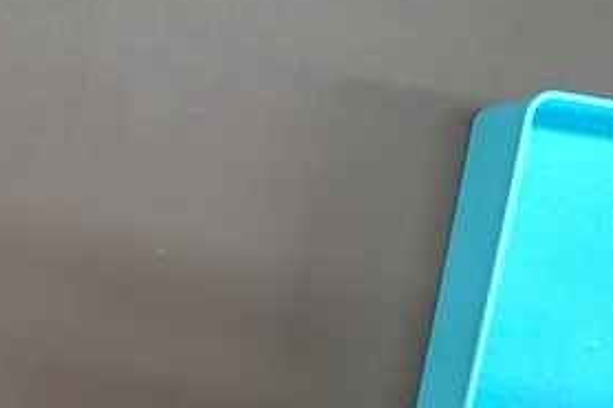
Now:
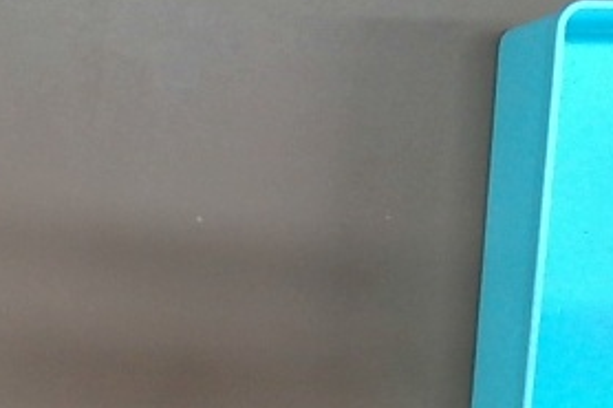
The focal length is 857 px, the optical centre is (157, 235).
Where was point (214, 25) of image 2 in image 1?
[200, 63]
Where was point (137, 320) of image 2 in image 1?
[86, 341]
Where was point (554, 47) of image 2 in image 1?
[522, 131]
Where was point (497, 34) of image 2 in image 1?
[472, 111]
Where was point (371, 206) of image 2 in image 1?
[330, 260]
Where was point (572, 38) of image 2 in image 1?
[541, 125]
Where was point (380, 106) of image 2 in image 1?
[350, 165]
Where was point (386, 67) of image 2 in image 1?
[362, 127]
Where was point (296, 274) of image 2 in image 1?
[248, 317]
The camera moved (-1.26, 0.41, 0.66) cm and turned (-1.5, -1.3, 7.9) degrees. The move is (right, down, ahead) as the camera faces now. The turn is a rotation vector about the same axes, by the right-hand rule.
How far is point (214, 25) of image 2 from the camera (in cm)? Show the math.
In image 1: (200, 63)
Lens distortion: small
Corrected for the turn = (200, 63) rotated by (1.5, 1.3, -7.9) degrees = (194, 34)
Parallax in x = 194 - 214 = -20 px
Pixels from centre = 194 - 157 = 37 px
Depth = (focal length * move right - pixels from centre * move ahead) / parallax = (857 * (-1.26) - 37 * 0.66) / (-20) = (-1079.82 - 24.42) / (-20) = -1104.24 / (-20) = 55.2 cm
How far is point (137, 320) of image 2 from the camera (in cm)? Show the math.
In image 1: (86, 341)
Lens distortion: small
Corrected for the turn = (86, 341) rotated by (1.5, 1.3, -7.9) degrees = (119, 326)
Parallax in x = 119 - 137 = -18 px
Pixels from centre = 119 - 157 = -38 px
Depth = (focal length * move right - pixels from centre * move ahead) / parallax = (857 * (-1.26) - (-38) * 0.66) / (-18) = (-1079.82 - (-25.08)) / (-18) = -1054.74 / (-18) = 58.6 cm
